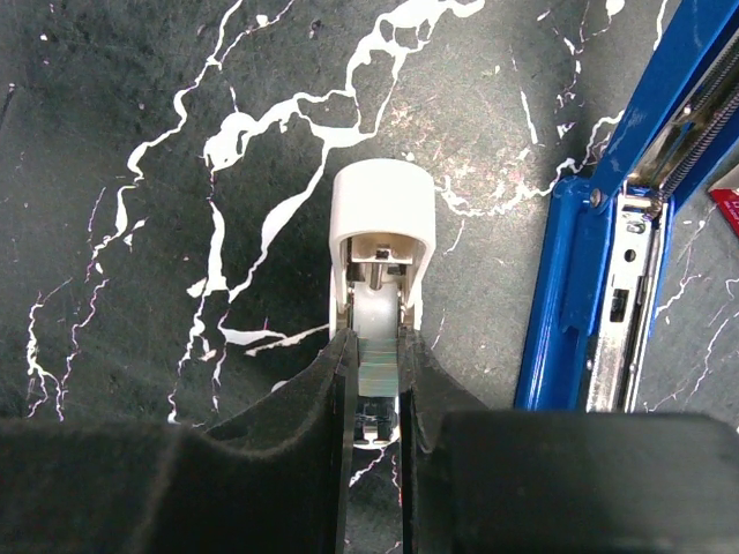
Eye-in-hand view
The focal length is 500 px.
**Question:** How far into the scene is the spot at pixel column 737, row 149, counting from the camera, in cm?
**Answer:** about 16.4 cm

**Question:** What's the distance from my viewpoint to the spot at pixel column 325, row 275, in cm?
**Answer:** about 17.0 cm

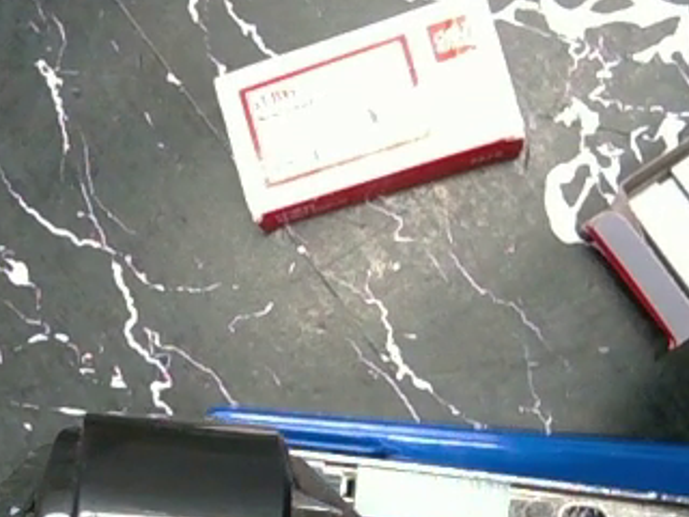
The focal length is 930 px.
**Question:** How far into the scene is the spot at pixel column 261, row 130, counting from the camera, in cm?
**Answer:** about 23.8 cm

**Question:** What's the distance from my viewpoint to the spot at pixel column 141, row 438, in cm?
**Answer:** about 11.4 cm

